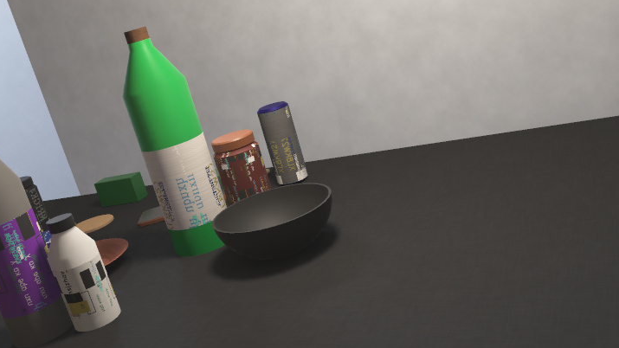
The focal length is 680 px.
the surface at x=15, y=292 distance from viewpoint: 0.760 m
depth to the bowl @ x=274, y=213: 0.923 m
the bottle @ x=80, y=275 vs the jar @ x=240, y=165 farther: the jar
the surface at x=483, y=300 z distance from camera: 0.615 m
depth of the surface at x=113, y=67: 1.660 m
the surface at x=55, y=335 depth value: 0.785 m
